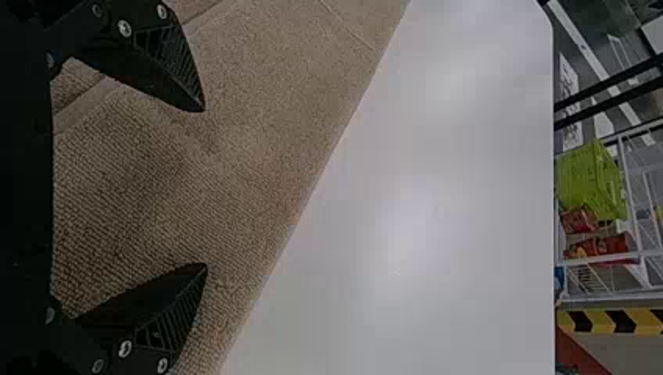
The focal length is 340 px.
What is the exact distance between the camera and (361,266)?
262 mm

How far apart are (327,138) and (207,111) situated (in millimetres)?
98

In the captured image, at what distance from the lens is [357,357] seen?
235 mm

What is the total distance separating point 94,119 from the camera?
204 millimetres

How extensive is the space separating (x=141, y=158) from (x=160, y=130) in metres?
0.024

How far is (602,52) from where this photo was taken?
209.58 inches

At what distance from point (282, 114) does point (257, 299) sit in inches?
5.90

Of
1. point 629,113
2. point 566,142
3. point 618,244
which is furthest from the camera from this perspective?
point 629,113

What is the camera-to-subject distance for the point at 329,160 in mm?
278

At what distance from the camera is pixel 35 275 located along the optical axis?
8.7cm

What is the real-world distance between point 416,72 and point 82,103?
327 mm

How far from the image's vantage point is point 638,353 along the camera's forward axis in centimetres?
185.1

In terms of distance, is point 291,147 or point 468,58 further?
point 468,58

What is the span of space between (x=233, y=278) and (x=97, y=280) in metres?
0.072

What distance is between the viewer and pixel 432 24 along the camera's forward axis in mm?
462

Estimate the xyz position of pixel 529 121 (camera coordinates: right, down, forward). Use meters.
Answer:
(0.316, -0.107, 0.552)

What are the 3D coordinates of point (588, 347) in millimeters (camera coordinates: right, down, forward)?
(1500, 963, 2000)

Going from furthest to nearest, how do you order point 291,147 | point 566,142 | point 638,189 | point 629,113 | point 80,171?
point 629,113 → point 566,142 → point 638,189 → point 291,147 → point 80,171

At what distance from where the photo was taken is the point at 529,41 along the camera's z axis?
0.694 meters

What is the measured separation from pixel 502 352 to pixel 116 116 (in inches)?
15.01

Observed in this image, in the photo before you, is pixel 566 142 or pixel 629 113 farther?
pixel 629 113

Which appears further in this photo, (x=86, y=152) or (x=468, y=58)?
(x=468, y=58)

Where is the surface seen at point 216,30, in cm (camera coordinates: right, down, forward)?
(-9.8, -12.7, 27.5)
